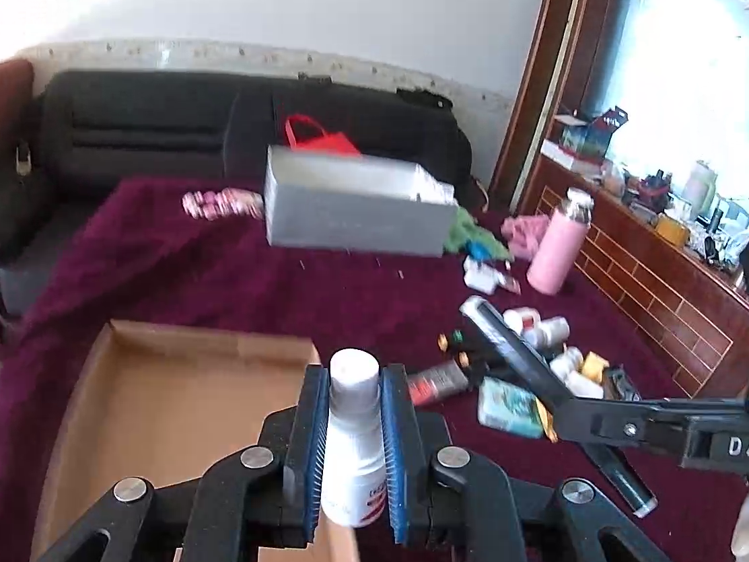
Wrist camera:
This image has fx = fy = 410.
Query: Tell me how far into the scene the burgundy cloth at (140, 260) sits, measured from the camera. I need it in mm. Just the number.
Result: 467
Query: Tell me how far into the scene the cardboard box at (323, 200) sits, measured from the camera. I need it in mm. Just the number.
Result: 566
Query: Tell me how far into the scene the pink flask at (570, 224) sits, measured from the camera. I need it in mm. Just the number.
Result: 584
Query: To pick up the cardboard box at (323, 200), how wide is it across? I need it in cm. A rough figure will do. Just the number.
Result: 29
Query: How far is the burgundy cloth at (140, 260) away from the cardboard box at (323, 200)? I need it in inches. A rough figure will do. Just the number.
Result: 10
